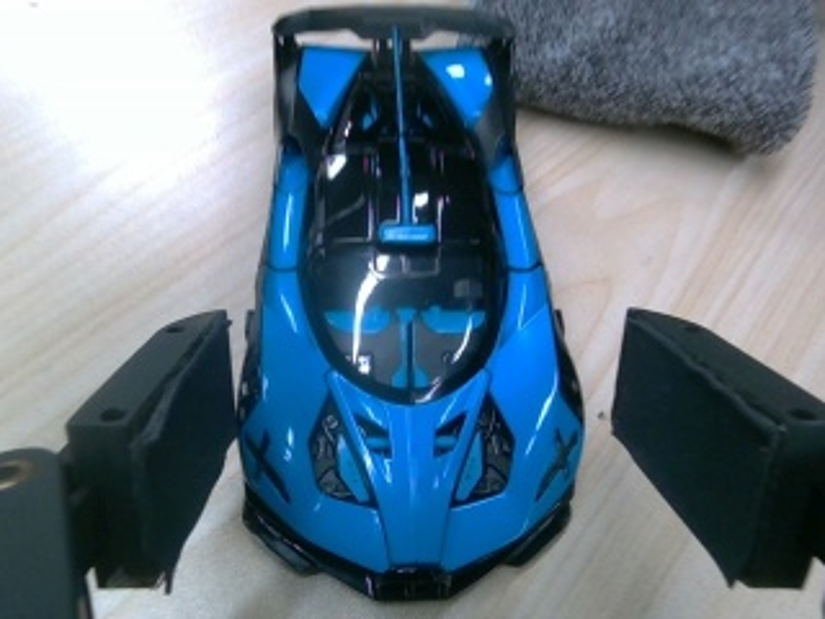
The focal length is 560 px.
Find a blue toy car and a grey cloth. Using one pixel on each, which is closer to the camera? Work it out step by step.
Blue toy car: at (411, 421), depth ≈ 10.5 cm
Grey cloth: at (699, 65), depth ≈ 16.9 cm
Compare the depths: 10.5 < 16.9
Answer: blue toy car
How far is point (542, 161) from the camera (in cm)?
17.9
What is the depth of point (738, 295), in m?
0.153
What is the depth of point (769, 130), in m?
0.166
